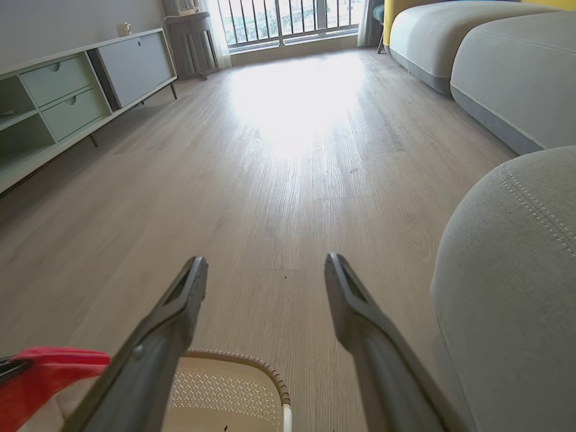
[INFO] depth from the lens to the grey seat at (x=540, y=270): 27 centimeters.
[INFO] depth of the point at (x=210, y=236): 84 centimeters.
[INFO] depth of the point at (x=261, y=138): 139 centimeters.
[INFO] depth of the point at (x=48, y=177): 137 centimeters.
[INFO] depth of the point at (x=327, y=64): 252 centimeters.
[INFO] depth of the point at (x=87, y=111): 136 centimeters.
